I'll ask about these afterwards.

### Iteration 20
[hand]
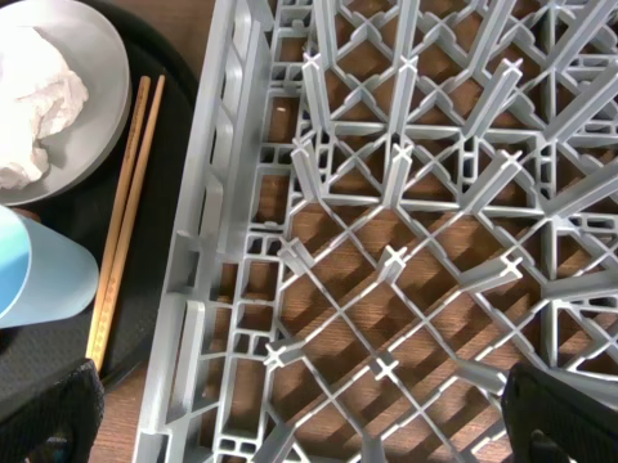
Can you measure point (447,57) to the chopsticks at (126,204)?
279 mm
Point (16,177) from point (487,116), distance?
375 mm
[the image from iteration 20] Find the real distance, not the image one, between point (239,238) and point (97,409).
200 mm

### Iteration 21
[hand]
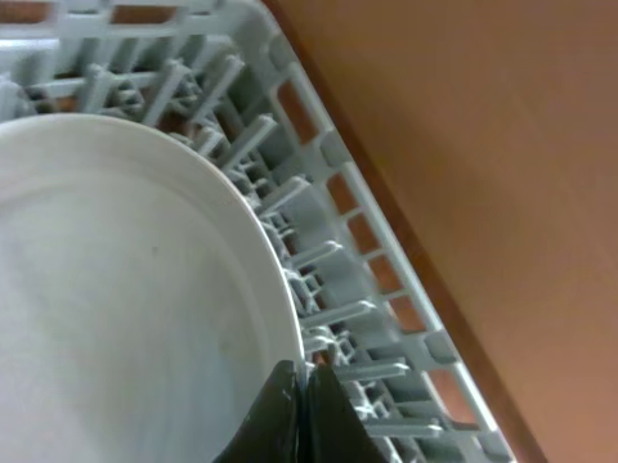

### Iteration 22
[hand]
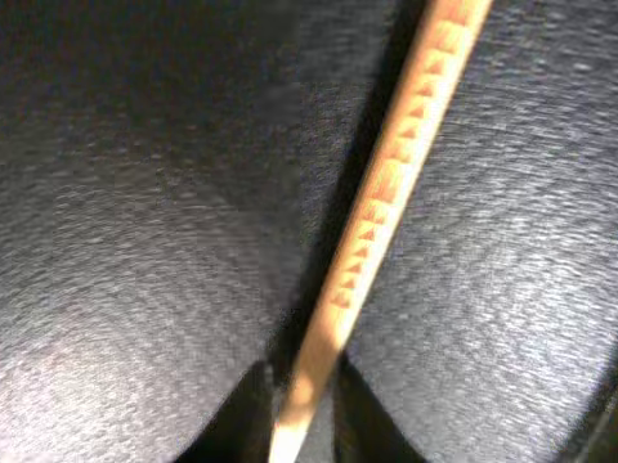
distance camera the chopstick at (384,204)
76 mm
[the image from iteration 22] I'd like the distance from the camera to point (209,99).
76 mm
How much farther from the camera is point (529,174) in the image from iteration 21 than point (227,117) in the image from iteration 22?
378 mm
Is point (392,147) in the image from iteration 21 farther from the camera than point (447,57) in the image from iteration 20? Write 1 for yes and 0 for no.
1
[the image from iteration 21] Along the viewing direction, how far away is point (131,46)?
321 mm
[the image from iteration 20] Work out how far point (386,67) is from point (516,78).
124 mm
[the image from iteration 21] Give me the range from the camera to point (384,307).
368 mm
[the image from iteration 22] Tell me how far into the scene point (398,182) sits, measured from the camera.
75 mm
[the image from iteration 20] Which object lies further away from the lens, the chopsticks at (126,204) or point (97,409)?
the chopsticks at (126,204)
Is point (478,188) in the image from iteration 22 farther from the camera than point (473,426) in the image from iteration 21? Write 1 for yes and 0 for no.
0
